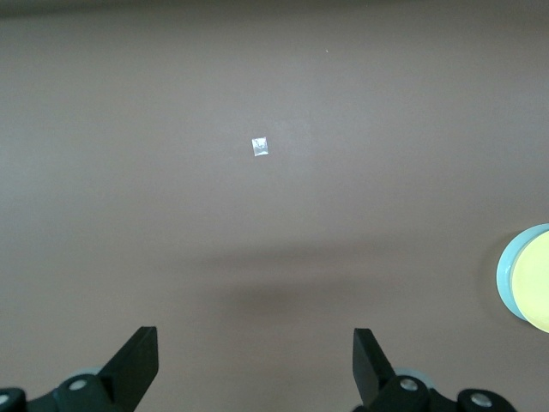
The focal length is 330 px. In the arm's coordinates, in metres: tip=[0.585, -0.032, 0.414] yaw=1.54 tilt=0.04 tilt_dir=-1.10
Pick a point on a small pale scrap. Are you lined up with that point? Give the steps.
Small pale scrap: pixel (260, 147)
Where the gripper would land: (280, 219)
Gap right in the picture ≈ -0.033 m
Gap up in the picture ≈ 0.125 m
Picture right, in the arm's axes = (cos(yaw), sin(yaw)) = (cos(1.54), sin(1.54)) = (0.031, 1.000)
Picture up, in the arm's axes = (-sin(yaw), cos(yaw)) = (-1.000, 0.031)
Move = gap right × picture right + gap up × picture up = -0.033 × (0.031, 1.000) + 0.125 × (-1.000, 0.031) = (-0.126, -0.029) m
New position = tip + move = (0.585, -0.032) + (-0.126, -0.029) = (0.459, -0.061) m
Length of the move = √((-0.126)² + (-0.029)²) = 0.129 m
Lined up (within 0.02 m)? 0.129 ≥ 0.02, so no
